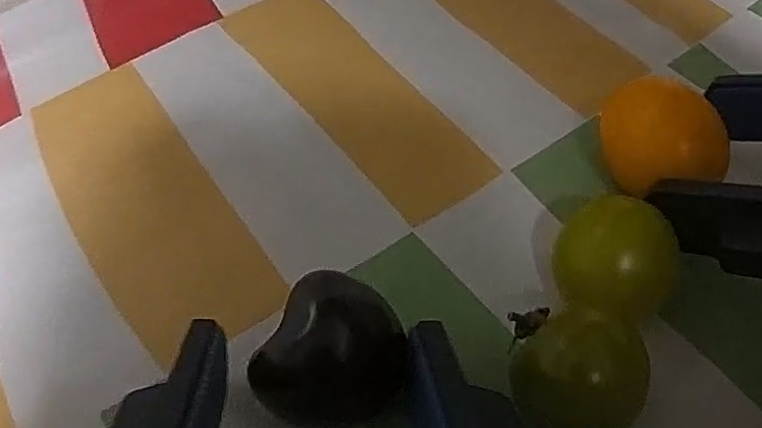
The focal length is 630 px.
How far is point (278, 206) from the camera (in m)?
0.158
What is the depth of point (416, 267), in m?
0.144
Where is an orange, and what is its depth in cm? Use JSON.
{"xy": [663, 134], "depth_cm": 13.1}
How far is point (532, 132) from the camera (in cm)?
16.7
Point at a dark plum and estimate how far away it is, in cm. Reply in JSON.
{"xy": [327, 360], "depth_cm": 10.7}
